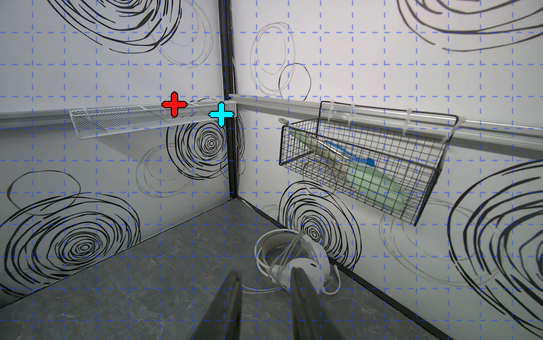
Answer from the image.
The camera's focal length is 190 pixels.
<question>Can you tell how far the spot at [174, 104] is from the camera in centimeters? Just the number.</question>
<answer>62.6</answer>
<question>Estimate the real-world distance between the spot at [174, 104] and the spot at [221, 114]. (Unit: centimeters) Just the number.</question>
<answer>15.6</answer>
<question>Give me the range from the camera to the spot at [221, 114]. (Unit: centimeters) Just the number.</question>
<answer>69.1</answer>
